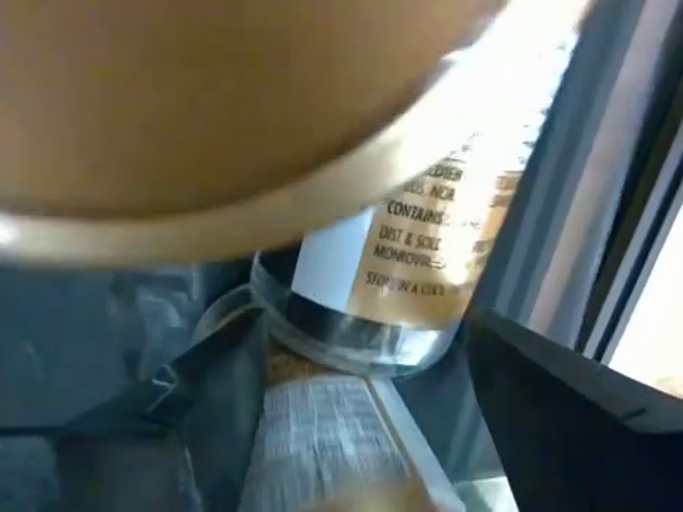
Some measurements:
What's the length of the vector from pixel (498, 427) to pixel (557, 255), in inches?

4.6 in

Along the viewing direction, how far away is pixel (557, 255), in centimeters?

18.8 cm

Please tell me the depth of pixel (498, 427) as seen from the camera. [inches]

3.6 in

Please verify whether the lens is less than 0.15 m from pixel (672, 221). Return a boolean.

False

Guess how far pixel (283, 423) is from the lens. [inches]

3.7 in

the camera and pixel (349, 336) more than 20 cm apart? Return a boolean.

False

